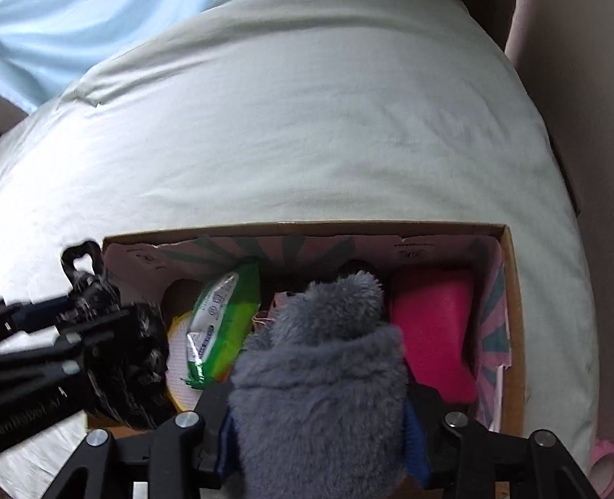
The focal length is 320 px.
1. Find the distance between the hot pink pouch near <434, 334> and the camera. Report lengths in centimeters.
Its depth is about 19.1 centimeters.
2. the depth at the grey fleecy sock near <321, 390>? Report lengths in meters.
It's roughly 0.080 meters from the lens.
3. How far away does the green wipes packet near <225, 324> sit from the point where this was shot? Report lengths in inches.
It's 8.8 inches away.
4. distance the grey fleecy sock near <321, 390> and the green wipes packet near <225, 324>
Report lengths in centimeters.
approx 15.9 centimeters
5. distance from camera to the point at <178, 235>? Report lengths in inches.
8.8 inches or so.
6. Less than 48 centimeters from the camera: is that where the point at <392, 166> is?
Yes.
